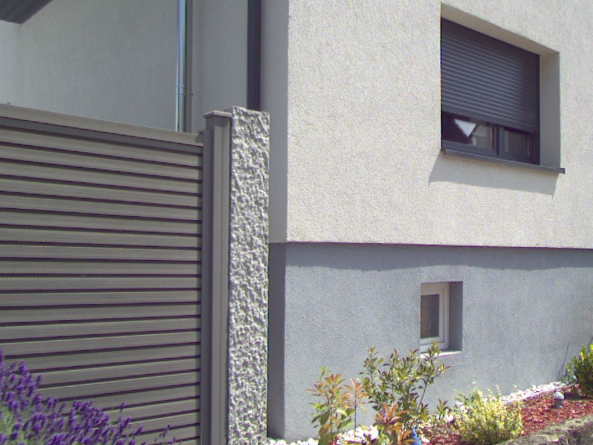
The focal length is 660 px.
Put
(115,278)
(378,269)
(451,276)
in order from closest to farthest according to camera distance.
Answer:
(115,278), (378,269), (451,276)

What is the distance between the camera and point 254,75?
15.3ft

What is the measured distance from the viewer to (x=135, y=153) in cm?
321

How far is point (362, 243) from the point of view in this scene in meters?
4.97

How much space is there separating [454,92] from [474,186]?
871 mm

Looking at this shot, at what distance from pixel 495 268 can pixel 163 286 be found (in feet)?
12.3

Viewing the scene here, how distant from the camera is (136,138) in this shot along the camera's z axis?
3216 mm

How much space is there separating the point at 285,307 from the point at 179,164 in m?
1.52

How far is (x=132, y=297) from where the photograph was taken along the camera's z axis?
3.17 meters

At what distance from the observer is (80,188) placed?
3.03 m

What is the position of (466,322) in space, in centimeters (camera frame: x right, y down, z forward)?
(151, 85, 574)

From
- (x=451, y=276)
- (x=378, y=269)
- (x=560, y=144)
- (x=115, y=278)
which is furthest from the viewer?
(x=560, y=144)

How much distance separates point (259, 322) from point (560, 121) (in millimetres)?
4145

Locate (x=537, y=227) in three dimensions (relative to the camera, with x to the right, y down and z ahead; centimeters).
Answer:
(240, 4, 642)

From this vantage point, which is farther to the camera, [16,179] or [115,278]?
[115,278]

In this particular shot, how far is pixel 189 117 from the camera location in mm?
5563

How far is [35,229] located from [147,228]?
52 centimetres

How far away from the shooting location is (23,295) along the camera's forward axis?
2851 millimetres

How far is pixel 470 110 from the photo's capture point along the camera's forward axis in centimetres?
616

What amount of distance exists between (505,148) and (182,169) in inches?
169

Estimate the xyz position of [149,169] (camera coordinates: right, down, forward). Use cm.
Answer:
(-70, -25, 323)

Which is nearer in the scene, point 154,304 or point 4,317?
point 4,317
